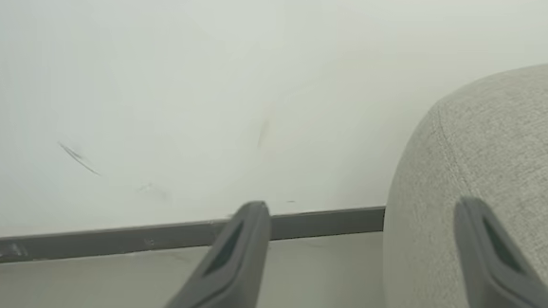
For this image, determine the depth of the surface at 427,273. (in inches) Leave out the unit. 9.7
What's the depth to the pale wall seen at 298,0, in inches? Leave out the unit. 23.1
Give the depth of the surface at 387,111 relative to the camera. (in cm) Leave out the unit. 64.0
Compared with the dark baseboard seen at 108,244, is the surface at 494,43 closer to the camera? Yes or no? Yes.
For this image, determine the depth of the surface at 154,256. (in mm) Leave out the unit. 772
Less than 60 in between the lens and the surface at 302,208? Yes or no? Yes.
